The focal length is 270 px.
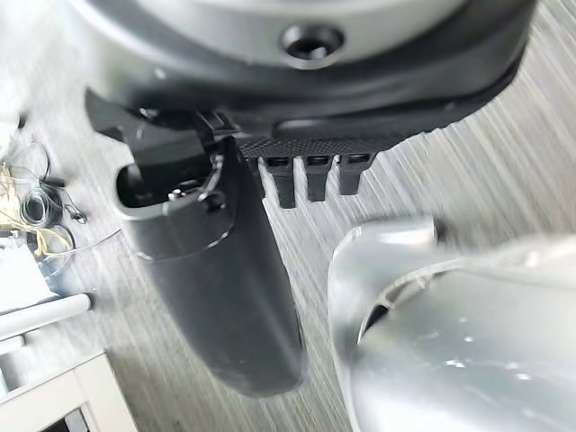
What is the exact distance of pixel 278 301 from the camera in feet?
0.248

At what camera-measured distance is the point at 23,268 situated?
2.914 feet

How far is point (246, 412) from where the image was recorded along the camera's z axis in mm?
701

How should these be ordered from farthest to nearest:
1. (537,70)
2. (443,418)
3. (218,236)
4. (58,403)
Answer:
(58,403)
(537,70)
(443,418)
(218,236)

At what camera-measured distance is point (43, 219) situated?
0.854m

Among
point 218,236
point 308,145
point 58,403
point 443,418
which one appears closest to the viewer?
point 218,236

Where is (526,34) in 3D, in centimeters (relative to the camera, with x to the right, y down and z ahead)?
(4.4, -3.5, 4.8)

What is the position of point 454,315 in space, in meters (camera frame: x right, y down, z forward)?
(0.099, 0.054, 0.160)

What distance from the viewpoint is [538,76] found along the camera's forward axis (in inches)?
18.88

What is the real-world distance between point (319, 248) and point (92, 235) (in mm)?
716

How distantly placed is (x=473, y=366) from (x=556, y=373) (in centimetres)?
3.5

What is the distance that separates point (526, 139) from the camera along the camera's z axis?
0.492m

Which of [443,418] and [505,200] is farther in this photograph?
[505,200]

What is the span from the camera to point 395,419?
136mm

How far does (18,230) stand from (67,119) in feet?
1.340

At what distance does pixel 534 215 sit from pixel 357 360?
53.6 cm

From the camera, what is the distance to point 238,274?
64 millimetres

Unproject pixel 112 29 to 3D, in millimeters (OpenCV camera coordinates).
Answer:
(-26, -29, 40)

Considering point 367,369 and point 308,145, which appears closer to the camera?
point 308,145

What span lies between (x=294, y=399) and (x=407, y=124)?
29.60 inches

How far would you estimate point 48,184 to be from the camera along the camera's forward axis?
0.854m

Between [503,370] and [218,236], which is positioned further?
[503,370]

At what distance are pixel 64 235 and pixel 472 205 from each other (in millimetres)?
1132
